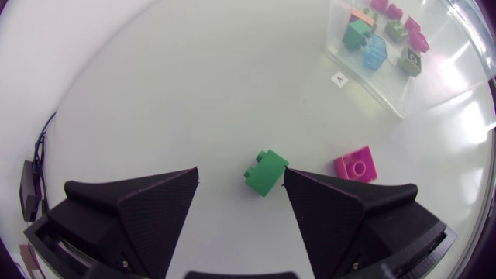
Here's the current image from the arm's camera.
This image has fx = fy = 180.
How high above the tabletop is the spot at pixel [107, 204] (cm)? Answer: approximately 12.6 cm
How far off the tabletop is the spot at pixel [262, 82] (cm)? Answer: approximately 0.0 cm
